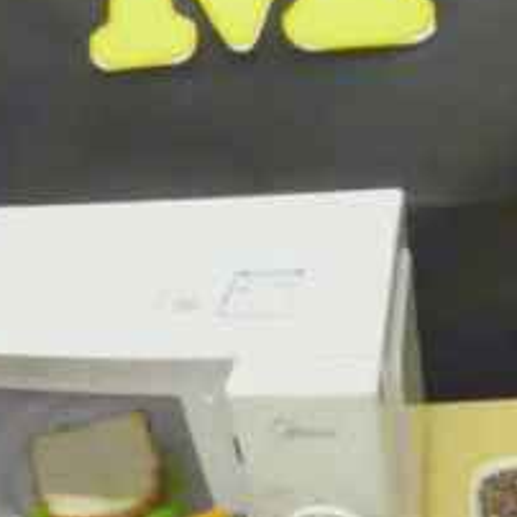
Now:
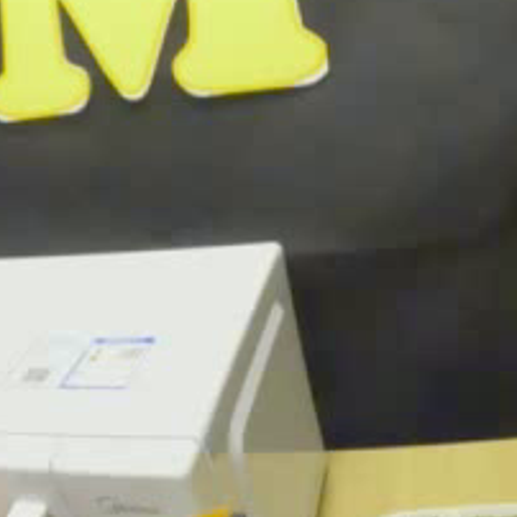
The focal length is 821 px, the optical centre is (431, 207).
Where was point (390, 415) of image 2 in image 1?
[485, 370]
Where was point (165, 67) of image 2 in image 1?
[274, 22]
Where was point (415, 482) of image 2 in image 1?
[515, 432]
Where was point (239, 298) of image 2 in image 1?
[380, 234]
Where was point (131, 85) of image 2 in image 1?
[240, 38]
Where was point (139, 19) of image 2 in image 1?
out of view
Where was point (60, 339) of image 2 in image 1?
[195, 273]
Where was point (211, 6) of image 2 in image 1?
out of view
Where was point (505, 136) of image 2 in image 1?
out of view
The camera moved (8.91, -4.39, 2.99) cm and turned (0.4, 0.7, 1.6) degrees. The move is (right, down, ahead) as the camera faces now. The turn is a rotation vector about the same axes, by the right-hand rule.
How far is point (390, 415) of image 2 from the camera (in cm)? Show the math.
Match in image 1: (485, 370)
Lens distortion: too large to triangulate
Depth by eye: about 88.4 cm
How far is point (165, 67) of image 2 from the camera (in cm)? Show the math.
Match in image 1: (274, 22)
Lens distortion: too large to triangulate
Depth by eye: about 77.5 cm
